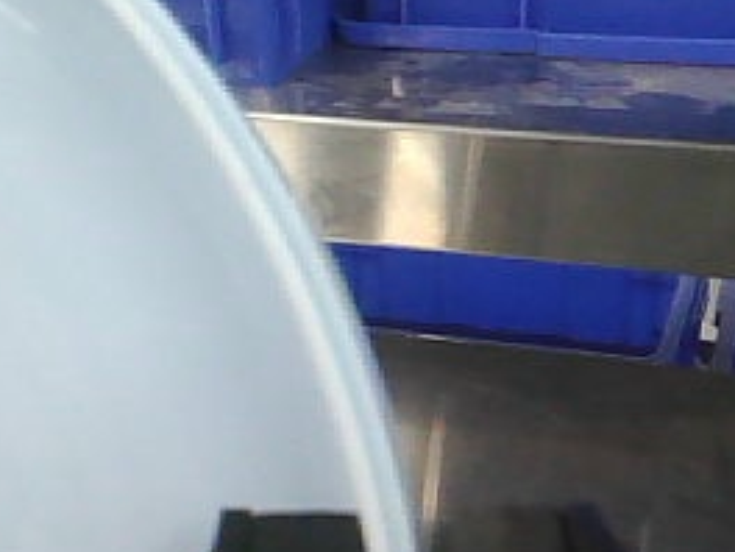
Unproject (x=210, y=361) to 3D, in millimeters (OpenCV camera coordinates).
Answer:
(-17, 9, 149)

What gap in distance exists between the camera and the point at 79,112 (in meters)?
0.151

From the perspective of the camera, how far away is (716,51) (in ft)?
2.312

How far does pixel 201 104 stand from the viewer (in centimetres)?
12.6

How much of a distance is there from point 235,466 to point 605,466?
1.341ft

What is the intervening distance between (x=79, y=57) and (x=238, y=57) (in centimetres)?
56.1

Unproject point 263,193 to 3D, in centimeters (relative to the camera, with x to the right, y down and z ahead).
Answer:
(-0.9, -0.7, 12.4)

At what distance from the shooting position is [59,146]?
6.30 inches

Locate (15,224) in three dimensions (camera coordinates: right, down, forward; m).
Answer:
(-0.043, -0.006, 0.170)

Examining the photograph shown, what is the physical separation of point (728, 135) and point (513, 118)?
9.4cm

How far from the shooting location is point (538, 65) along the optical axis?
0.716 m

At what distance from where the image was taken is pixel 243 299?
135 mm

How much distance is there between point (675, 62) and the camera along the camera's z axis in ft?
2.332

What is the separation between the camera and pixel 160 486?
159 mm

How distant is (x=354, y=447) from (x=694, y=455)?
447mm

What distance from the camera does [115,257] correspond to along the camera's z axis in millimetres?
163

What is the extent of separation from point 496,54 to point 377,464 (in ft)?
2.120

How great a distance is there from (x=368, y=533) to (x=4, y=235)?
0.080 meters

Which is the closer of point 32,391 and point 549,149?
point 32,391

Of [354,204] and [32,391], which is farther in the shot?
[354,204]
